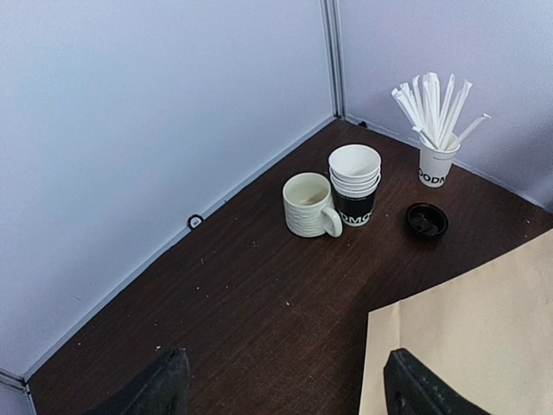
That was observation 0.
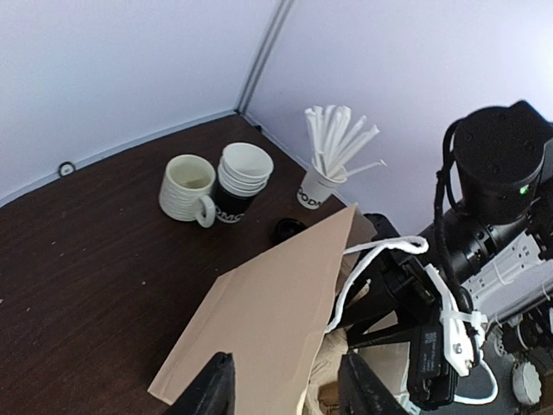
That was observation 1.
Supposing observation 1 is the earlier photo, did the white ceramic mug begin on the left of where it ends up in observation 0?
yes

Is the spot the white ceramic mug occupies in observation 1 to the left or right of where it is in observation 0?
left

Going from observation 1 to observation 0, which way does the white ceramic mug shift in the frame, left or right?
right

